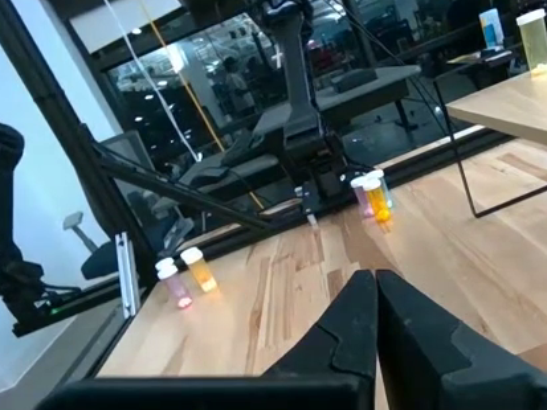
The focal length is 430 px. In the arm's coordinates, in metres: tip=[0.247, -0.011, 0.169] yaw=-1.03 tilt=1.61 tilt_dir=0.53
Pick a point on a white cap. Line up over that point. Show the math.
White cap: at (537, 13)
Going straight down, the gripper lands: below the image
Error right in the image ≈ 0.217 m
Error up in the image ≈ 0.383 m
Image right, in the arm's axes = (cos(yaw), sin(yaw)) = (cos(-1.03), sin(-1.03)) = (0.515, -0.857)
Image up, in the arm's axes = (-sin(yaw), cos(yaw)) = (0.857, 0.515)
Move = error right · image right + error up · image up = 0.217 · (0.515, -0.857) + 0.383 · (0.857, 0.515) = (0.440, 0.011) m
Goal = tip + move = (0.247, -0.011) + (0.440, 0.011) = (0.687, 0.000) m
Length of the move = √(0.440² + 0.011²) = 0.440 m
Lined up to begin with (within 0.02 m)? 0.440 ≥ 0.02, so no
